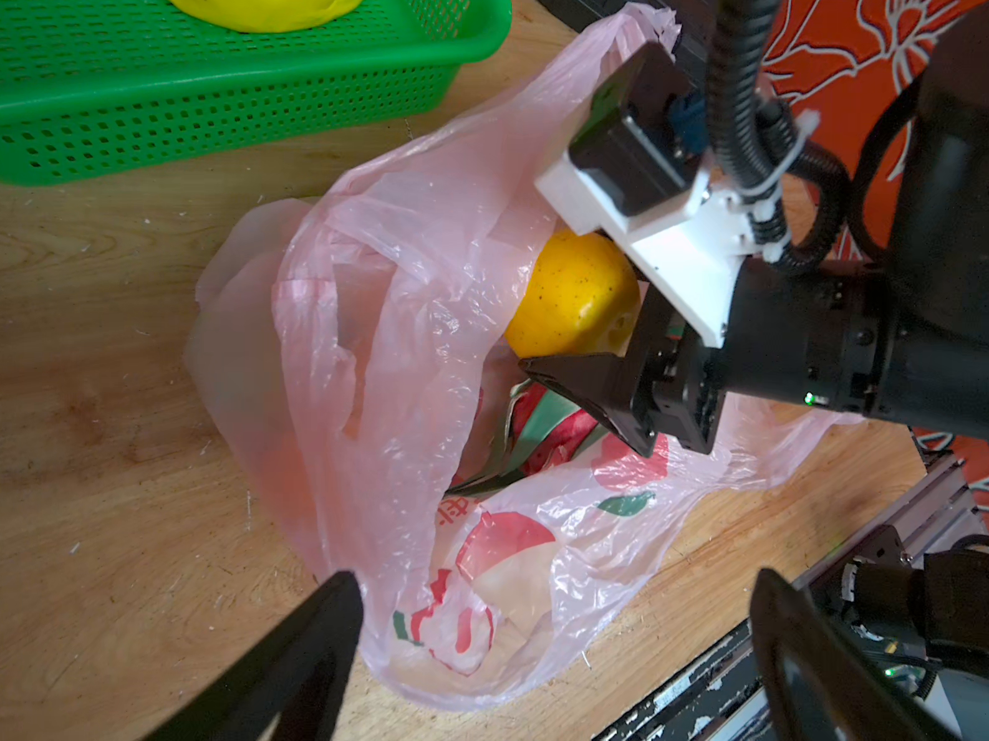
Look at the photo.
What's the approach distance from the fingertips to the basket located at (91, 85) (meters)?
0.163 m.

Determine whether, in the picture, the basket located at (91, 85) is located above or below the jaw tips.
Above.

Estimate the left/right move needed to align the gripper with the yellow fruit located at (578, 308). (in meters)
Right: 0.015 m.

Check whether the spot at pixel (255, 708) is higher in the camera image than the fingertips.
No.

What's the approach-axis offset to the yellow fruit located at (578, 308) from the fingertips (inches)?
5.1 in.

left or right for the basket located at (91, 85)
Left.

